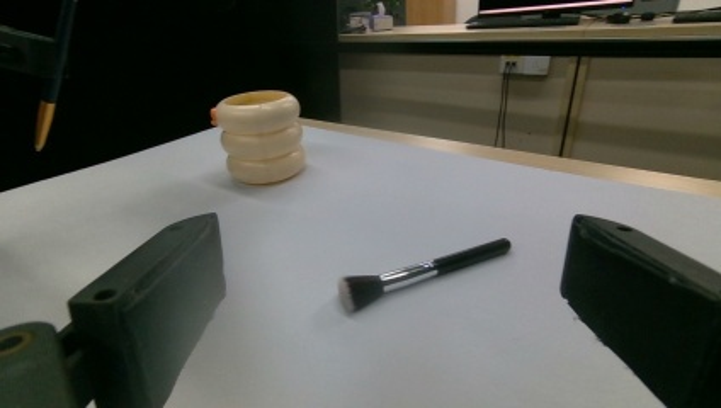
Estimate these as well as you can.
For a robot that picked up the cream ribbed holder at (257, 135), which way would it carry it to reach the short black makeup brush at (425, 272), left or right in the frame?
right
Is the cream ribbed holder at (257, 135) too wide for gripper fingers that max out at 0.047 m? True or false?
true
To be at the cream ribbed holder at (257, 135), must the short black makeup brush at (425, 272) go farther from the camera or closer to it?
farther
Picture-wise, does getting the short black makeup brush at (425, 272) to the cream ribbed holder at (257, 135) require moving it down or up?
up
